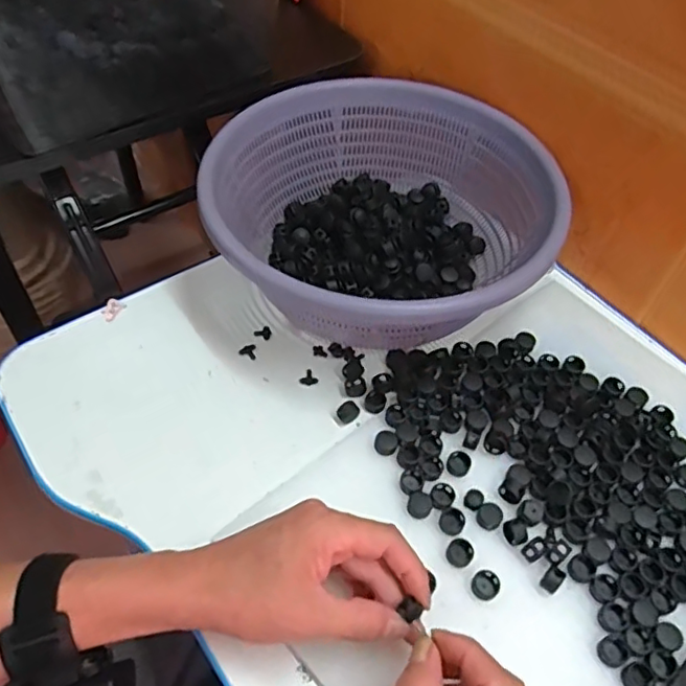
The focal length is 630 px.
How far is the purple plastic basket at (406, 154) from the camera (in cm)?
54.4
